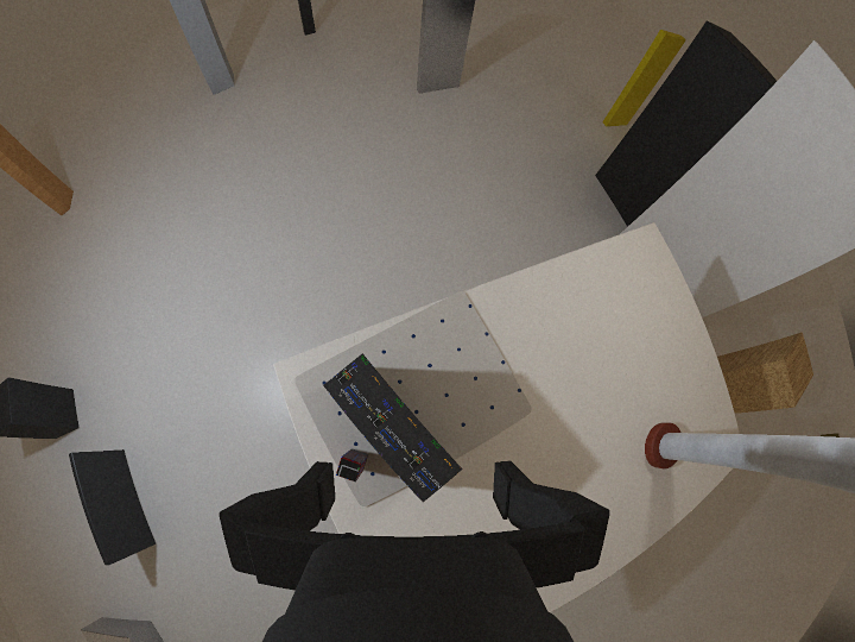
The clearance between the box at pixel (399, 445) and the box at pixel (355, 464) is 3.2 cm.
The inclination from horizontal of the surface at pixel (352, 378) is 0°.
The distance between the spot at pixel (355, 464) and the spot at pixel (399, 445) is 8.0 cm.
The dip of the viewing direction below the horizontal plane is 75°.
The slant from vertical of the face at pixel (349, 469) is 90°.
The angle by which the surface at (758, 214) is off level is 90°.
